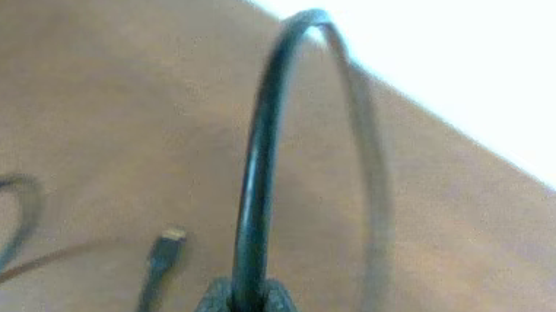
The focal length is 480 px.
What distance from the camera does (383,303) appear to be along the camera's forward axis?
296 mm

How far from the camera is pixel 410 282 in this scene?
30.6cm

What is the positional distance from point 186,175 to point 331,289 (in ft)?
0.421

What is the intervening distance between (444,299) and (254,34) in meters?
0.280

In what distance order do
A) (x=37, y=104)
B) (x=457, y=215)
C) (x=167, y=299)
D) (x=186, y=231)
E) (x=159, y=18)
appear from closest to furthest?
(x=167, y=299)
(x=186, y=231)
(x=457, y=215)
(x=37, y=104)
(x=159, y=18)

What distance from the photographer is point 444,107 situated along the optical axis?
40.2cm

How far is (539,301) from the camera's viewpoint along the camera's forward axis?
0.304 meters

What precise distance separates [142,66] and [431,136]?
251mm

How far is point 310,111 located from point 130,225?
6.58 inches

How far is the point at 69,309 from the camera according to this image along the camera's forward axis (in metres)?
0.277

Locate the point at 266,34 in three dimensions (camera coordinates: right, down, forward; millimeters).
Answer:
(-11, -117, 448)

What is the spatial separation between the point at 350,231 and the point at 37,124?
0.827 ft

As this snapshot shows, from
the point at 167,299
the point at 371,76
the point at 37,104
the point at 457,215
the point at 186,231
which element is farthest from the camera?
the point at 371,76

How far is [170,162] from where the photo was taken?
34.8 cm

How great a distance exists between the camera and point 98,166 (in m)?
0.341

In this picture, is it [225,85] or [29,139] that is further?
[225,85]

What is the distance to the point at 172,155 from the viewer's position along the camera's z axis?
0.352m

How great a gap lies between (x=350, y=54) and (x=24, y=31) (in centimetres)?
30.9

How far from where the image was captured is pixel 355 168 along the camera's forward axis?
356mm

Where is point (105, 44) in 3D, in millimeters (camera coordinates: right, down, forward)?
(-159, -103, 424)

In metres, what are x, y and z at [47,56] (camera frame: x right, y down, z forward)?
(-0.208, -0.090, 0.410)

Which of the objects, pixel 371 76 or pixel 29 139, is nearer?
pixel 29 139

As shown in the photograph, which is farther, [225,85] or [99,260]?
[225,85]
